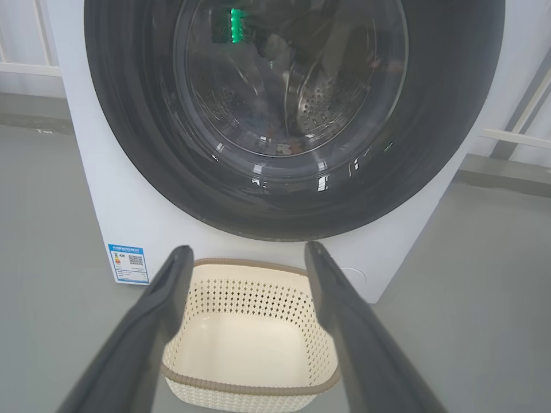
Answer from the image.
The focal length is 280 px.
[INFO] farther from viewpoint point (x=65, y=148) vs point (x=385, y=74): Point (x=65, y=148)
[INFO] camera-to-point (x=259, y=172) distance: 429 millimetres
[INFO] point (x=275, y=331) z-depth: 554 millimetres
[INFO] range point (x=349, y=80) to point (x=275, y=331): 461 millimetres
[INFO] point (x=41, y=319) depth (from camera): 479 millimetres
[INFO] depth at point (x=37, y=322): 472 millimetres
[INFO] Euclidean distance point (x=385, y=74) to point (x=37, y=322): 696 millimetres
